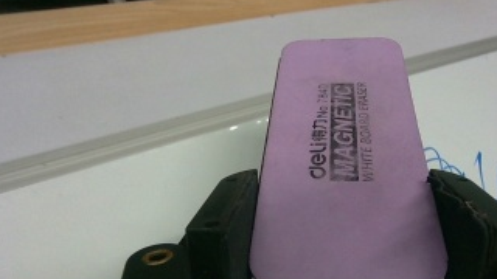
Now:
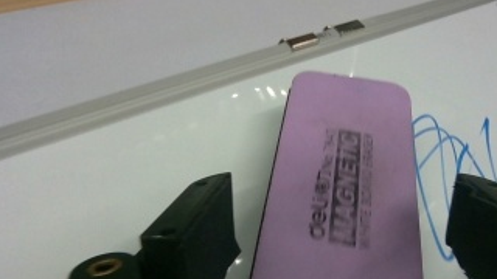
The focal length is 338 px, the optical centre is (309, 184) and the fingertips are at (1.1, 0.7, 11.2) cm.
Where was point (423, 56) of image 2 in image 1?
[426, 99]
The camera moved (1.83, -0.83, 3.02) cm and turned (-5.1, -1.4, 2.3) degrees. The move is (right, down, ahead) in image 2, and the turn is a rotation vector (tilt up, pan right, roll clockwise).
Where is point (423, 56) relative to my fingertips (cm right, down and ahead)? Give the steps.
In image 1: (426, 99)
Lens distortion: small, but the point shifts too little to triangulate reliably
Depth ≈ 20.1 cm
Right of the camera = (x − centre x) × depth / focal length = (423 − 309) × 20.1 / 338 = 6.8 cm
Down from the camera = (y − centre y) × depth / focal length = (56 − 184) × 20.1 / 338 = -7.6 cm
Offset = (right, down, depth) − fingertips = (6.8, -7.6, 20.1) − (1.1, 0.7, 11.2) = (5.7, -8.3, 8.9) cm
Between the fingers? no
